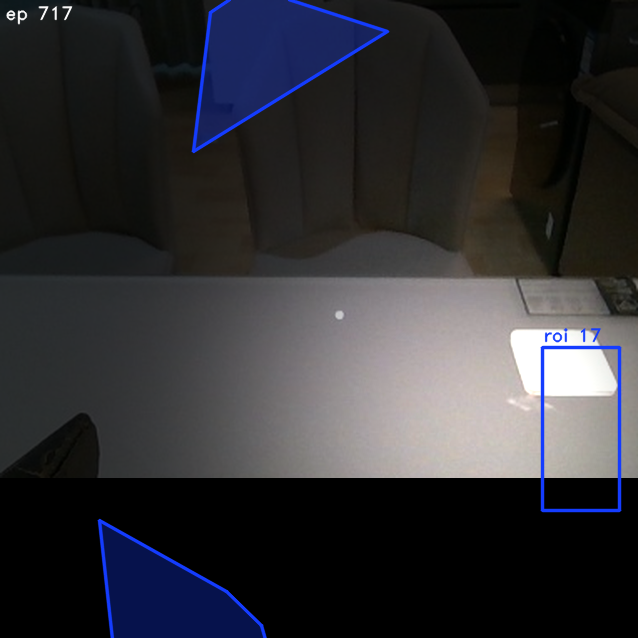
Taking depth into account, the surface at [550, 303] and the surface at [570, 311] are 1.0 inches apart.
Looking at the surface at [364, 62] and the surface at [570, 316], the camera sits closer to the surface at [570, 316].
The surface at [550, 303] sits 30.6 inches from the camera.
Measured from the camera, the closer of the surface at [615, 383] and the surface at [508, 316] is the surface at [615, 383].
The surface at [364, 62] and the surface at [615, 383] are 28.6 inches apart.
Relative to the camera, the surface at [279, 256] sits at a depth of 50.9 inches.
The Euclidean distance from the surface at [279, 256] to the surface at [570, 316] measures 25.7 inches.
